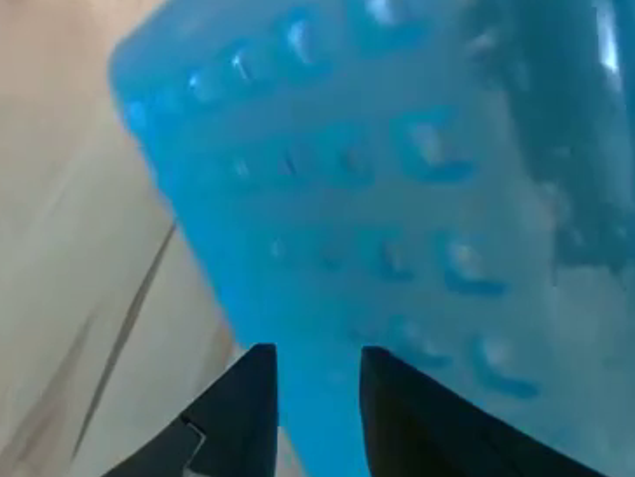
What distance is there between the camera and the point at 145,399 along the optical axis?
184 millimetres

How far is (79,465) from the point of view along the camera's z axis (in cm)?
16.2

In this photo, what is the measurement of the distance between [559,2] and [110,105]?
0.16 metres

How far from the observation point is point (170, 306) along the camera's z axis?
19.8 centimetres

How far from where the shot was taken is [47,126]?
0.17 metres

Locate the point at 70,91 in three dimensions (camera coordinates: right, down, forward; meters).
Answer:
(-0.080, -0.047, 0.179)

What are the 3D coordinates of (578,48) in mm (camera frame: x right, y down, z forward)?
(31, -22, 71)

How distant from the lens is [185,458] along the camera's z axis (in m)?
0.06

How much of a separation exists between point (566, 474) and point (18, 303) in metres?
0.15

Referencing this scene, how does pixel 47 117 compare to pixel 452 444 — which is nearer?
pixel 452 444

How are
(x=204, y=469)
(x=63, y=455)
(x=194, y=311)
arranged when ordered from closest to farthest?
(x=204, y=469) < (x=63, y=455) < (x=194, y=311)

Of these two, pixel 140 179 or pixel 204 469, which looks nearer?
pixel 204 469

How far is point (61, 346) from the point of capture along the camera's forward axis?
6.44 inches

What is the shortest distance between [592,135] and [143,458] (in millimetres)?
66

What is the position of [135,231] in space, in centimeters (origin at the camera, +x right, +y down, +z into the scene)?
(-6.3, -0.2, 19.2)

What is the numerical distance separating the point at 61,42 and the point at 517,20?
6.15 inches

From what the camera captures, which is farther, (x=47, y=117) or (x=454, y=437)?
(x=47, y=117)

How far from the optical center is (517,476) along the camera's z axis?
61mm

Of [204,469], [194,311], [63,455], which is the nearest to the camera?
[204,469]

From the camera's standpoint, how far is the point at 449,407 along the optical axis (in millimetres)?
79

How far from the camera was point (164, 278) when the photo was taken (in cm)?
19.8

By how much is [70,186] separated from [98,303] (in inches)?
1.51
